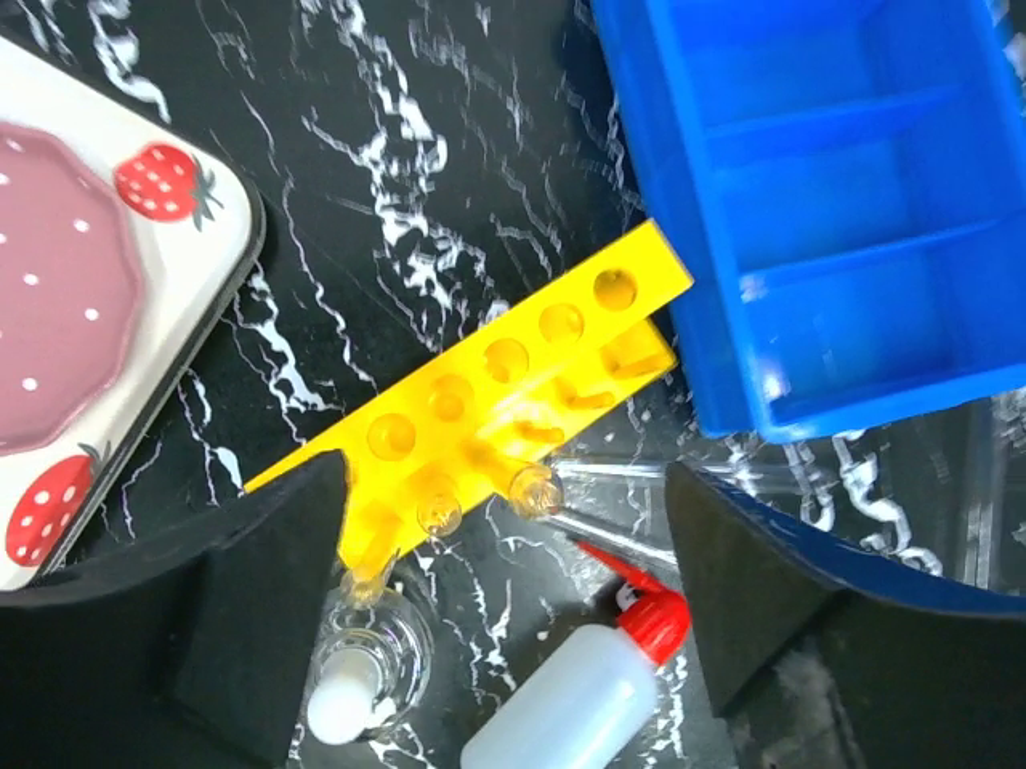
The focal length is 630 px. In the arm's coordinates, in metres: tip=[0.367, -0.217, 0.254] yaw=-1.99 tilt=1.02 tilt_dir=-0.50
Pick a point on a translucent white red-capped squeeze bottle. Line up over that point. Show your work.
Translucent white red-capped squeeze bottle: at (561, 713)
Going straight down, the gripper lands at: (465, 478)
Error right in the picture ≈ 0.051 m
Error up in the picture ≈ -0.121 m
Picture right, in the arm's axes = (cos(yaw), sin(yaw)) = (cos(-1.99), sin(-1.99)) = (-0.407, -0.913)
Picture up, in the arm's axes = (-sin(yaw), cos(yaw)) = (0.913, -0.407)
Move = error right × picture right + error up × picture up = 0.051 × (-0.407, -0.913) + (-0.121) × (0.913, -0.407) = (-0.131, 0.003) m
Goal = tip + move = (0.367, -0.217) + (-0.131, 0.003) = (0.236, -0.214) m
Length of the move = √((-0.131)² + 0.003²) = 0.131 m
Lined up already (within 0.02 m)? 0.131 ≥ 0.02, so no
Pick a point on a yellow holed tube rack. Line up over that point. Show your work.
Yellow holed tube rack: at (513, 369)
Going straight down, the gripper lands at: (465, 478)
Error right in the picture ≈ 0.018 m
Error up in the picture ≈ 0.051 m
Picture right, in the arm's axes = (cos(yaw), sin(yaw)) = (cos(-1.99), sin(-1.99)) = (-0.407, -0.913)
Picture up, in the arm's axes = (-sin(yaw), cos(yaw)) = (0.913, -0.407)
Move = error right × picture right + error up × picture up = 0.018 × (-0.407, -0.913) + 0.051 × (0.913, -0.407) = (0.039, -0.037) m
Goal = tip + move = (0.367, -0.217) + (0.039, -0.037) = (0.406, -0.254) m
Length of the move = √(0.039² + (-0.037)²) = 0.054 m
Lined up already (within 0.02 m)? 0.054 ≥ 0.02, so no
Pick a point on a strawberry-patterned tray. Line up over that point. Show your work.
Strawberry-patterned tray: at (96, 321)
Going straight down, the gripper lands at: (465, 478)
Error right in the picture ≈ -0.209 m
Error up in the picture ≈ 0.086 m
Picture right, in the arm's axes = (cos(yaw), sin(yaw)) = (cos(-1.99), sin(-1.99)) = (-0.407, -0.913)
Picture up, in the arm's axes = (-sin(yaw), cos(yaw)) = (0.913, -0.407)
Move = error right × picture right + error up × picture up = -0.209 × (-0.407, -0.913) + 0.086 × (0.913, -0.407) = (0.164, 0.156) m
Goal = tip + move = (0.367, -0.217) + (0.164, 0.156) = (0.531, -0.061) m
Length of the move = √(0.164² + 0.156²) = 0.226 m
Lined up already (within 0.02 m)? 0.226 ≥ 0.02, so no
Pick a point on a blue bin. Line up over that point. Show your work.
Blue bin: at (834, 209)
Going straight down, the gripper lands at: (465, 478)
Error right in the picture ≈ 0.241 m
Error up in the picture ≈ 0.180 m
Picture right, in the arm's axes = (cos(yaw), sin(yaw)) = (cos(-1.99), sin(-1.99)) = (-0.407, -0.913)
Picture up, in the arm's axes = (-sin(yaw), cos(yaw)) = (0.913, -0.407)
Move = error right × picture right + error up × picture up = 0.241 × (-0.407, -0.913) + 0.180 × (0.913, -0.407) = (0.066, -0.293) m
Goal = tip + move = (0.367, -0.217) + (0.066, -0.293) = (0.433, -0.510) m
Length of the move = √(0.066² + (-0.293)²) = 0.300 m
Lined up already (within 0.02 m)? 0.300 ≥ 0.02, so no
